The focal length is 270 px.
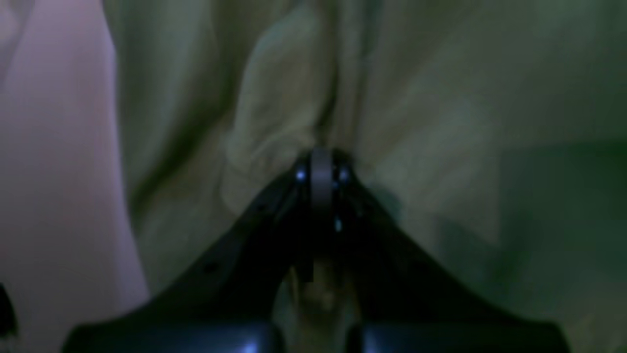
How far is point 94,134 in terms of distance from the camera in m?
0.19

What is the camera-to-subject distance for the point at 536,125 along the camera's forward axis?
8.6 cm

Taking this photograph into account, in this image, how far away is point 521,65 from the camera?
0.09 meters

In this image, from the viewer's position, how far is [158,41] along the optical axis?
142 mm

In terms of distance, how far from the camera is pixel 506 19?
0.280ft

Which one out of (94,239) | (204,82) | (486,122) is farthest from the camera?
(94,239)

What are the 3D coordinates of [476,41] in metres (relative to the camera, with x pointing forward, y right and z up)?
(0.090, 0.054, 0.047)

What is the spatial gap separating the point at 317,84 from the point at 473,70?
0.06m

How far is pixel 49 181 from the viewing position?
0.755 feet

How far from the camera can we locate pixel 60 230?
23.8 cm

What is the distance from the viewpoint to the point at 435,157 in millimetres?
101

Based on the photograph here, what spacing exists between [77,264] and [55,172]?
8.2 centimetres

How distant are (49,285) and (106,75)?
9.94 inches

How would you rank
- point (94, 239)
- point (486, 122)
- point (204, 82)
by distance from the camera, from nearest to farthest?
point (486, 122) < point (204, 82) < point (94, 239)

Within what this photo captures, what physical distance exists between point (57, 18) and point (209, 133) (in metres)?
0.16

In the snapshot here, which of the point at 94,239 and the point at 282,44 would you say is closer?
the point at 282,44

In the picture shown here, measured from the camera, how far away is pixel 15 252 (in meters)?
0.30

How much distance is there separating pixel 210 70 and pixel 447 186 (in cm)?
12.1

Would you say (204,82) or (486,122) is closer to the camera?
(486,122)

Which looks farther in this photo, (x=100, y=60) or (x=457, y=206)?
(x=100, y=60)

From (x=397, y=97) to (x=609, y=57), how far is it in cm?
6.2

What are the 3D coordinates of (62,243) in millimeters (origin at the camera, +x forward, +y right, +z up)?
(241, -235, -59)

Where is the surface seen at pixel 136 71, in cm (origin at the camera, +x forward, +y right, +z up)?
(14.8, -10.2, 6.0)
